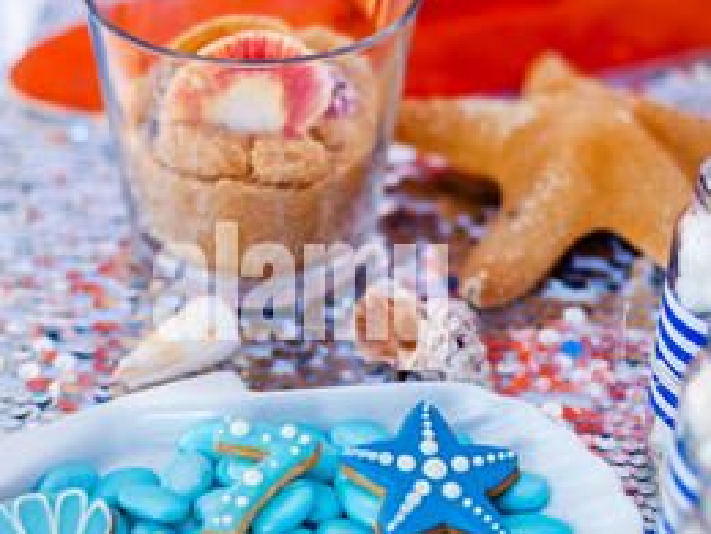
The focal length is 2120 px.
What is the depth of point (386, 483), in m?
0.735
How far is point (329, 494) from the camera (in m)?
0.752
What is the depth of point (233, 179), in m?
0.847
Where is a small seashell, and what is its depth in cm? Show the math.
Location: (422, 335)
Opposite edges: (356, 310), (490, 368)
Span in pixels = √((490 - 356)² + (368 - 310)²) = 146 px
Physical span ≈ 5.7 cm
Depth = focal length · physical span / span in pixels = 2120 · 5.7 / 146 = 82.8 cm
